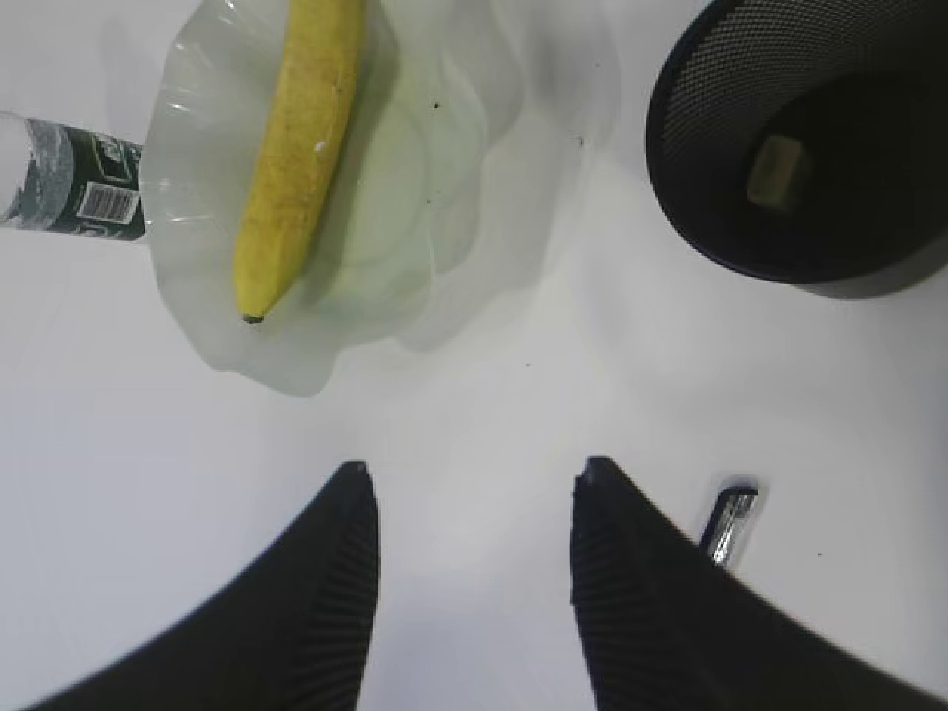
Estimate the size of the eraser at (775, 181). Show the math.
True size ≈ 2.4 cm
Opposite edges: (766, 208), (791, 138)
Size in the image = √((791 − 766)² + (208 − 138)²) = 74 px
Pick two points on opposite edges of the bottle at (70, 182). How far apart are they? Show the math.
True size ≈ 5.8 cm
Opposite edges: (65, 233), (77, 128)
Size in the image = √((77 − 65)² + (233 − 128)²) = 106 px
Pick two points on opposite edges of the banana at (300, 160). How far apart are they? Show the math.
True size ≈ 3.8 cm
Opposite edges: (260, 151), (335, 168)
Size in the image = √((335 − 260)² + (168 − 151)²) = 77 px
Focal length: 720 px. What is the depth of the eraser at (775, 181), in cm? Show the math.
Distance = focal length × true size ÷ size in the image = 720 × 2.4 ÷ 74 = 23.4 cm
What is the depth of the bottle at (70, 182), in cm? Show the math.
Distance = focal length × true size ÷ size in the image = 720 × 5.8 ÷ 106 = 39.4 cm
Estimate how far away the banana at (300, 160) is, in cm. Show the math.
Distance = focal length × true size ÷ size in the image = 720 × 3.8 ÷ 77 = 35.5 cm
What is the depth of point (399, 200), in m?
0.377
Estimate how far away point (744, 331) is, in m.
0.282
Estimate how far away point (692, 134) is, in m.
0.219
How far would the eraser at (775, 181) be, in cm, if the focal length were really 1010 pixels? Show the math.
Distance = focal length × true size ÷ size in the image = 1010 × 2.4 ÷ 74 = 32.8 cm
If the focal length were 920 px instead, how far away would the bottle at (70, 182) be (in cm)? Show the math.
Distance = focal length × true size ÷ size in the image = 920 × 5.8 ÷ 106 = 50.3 cm
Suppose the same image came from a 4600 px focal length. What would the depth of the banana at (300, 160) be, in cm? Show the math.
Distance = focal length × true size ÷ size in the image = 4600 × 3.8 ÷ 77 = 227.0 cm
